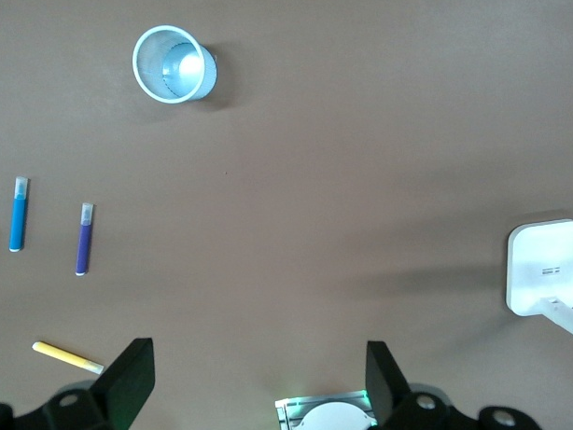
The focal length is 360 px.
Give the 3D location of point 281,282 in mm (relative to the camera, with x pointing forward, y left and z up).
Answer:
(637, 9, -118)

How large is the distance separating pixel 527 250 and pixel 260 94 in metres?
0.507

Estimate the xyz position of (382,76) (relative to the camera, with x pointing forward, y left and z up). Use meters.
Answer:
(0.538, -0.143, 0.208)

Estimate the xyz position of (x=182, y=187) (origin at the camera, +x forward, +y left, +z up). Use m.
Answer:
(0.592, 0.170, 0.046)

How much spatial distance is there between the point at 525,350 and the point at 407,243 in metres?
0.324

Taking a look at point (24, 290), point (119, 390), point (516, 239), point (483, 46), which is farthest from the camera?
point (24, 290)

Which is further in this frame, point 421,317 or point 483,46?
point 421,317

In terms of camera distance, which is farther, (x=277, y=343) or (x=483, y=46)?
(x=277, y=343)

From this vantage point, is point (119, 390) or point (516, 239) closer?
point (119, 390)

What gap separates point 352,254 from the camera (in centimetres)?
62.0

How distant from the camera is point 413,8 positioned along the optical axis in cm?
51.2

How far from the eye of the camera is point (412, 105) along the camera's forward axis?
550mm

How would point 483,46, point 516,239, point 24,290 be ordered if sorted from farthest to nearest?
point 24,290 → point 516,239 → point 483,46

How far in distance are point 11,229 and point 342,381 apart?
0.650 m

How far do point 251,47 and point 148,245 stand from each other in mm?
364

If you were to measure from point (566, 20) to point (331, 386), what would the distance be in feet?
2.337

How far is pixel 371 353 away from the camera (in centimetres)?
13.7

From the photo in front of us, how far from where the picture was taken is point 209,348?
26.68 inches

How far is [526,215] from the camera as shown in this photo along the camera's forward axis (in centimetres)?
59.5

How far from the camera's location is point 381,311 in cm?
65.0

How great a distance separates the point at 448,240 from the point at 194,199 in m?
0.432

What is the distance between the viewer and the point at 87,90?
1.806 ft

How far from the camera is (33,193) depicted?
59.8cm
